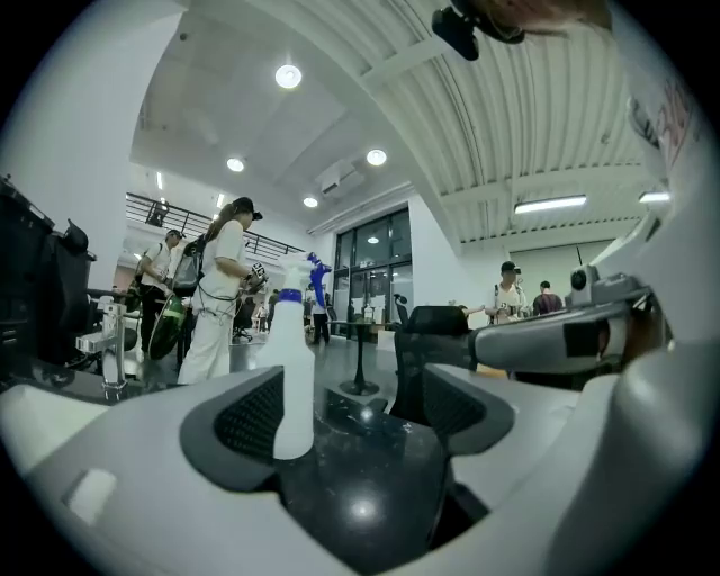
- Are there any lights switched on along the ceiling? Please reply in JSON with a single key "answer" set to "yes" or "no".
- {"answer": "yes"}
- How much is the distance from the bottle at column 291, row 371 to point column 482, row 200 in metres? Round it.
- A string stretched from the bottle at column 291, row 371 to point column 482, row 200 would measure 2.8 meters.
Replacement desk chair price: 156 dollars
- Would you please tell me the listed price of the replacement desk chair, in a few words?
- 156 dollars
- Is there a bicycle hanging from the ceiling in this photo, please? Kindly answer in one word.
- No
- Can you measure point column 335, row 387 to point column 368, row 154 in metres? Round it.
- The straight-line distance between point column 335, row 387 and point column 368, row 154 is 4.8 meters.
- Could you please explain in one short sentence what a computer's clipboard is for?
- It temporarily holds copied or cut data so that it can be pasted elsewhere.
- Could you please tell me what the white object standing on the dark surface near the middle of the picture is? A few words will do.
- A white spray bottle
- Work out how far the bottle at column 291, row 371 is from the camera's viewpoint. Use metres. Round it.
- The scene depth at the bottle at column 291, row 371 is 0.2 meters.
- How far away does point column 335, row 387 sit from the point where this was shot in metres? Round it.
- From where the picture was taken, point column 335, row 387 is about 1.7 meters away.
